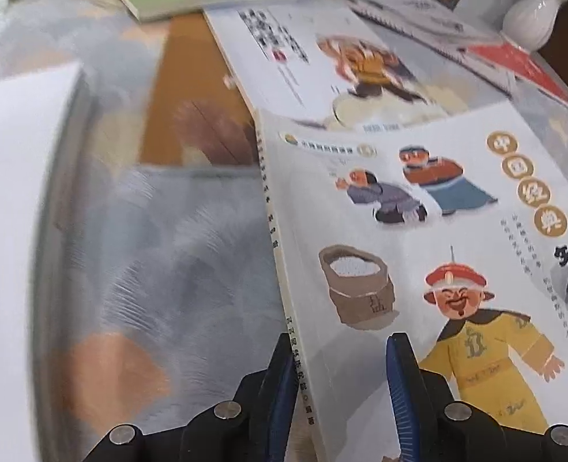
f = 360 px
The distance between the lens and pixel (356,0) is 0.39 metres.
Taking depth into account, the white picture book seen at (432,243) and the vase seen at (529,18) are 0.62 metres apart.
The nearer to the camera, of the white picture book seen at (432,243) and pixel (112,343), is pixel (112,343).
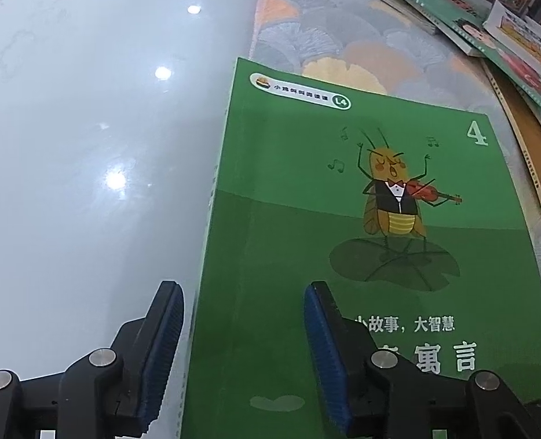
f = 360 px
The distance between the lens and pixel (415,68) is 0.23 metres.
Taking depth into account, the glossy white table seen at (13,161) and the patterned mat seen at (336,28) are 0.23 metres apart.
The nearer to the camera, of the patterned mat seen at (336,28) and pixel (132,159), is pixel (132,159).
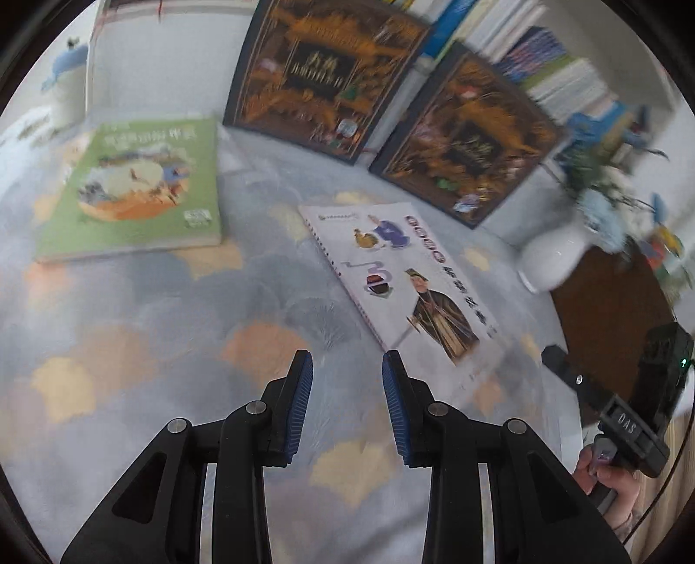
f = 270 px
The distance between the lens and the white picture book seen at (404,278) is 0.26 metres.
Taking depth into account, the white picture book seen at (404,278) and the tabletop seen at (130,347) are 0.24 metres apart.
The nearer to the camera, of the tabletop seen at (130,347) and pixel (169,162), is the tabletop seen at (130,347).
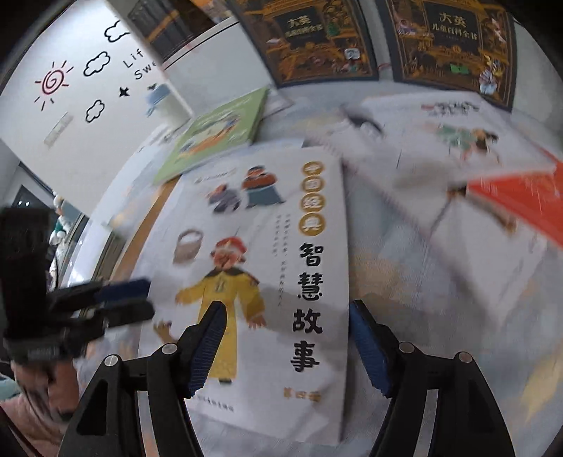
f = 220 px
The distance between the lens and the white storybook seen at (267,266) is 0.15 metres.
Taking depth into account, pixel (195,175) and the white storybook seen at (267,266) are 0.18 metres apart.
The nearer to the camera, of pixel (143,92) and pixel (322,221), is pixel (322,221).
